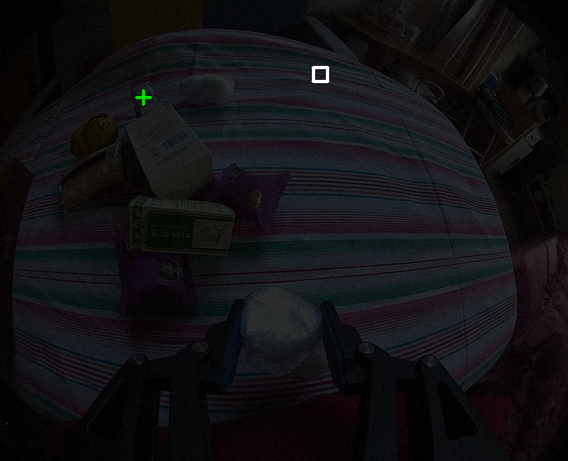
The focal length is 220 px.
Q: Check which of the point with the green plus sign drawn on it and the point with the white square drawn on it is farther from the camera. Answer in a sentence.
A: It would be the point with the white square drawn on it.
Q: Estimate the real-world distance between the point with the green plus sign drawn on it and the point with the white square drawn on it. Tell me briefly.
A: Estimated: 0.279 m.
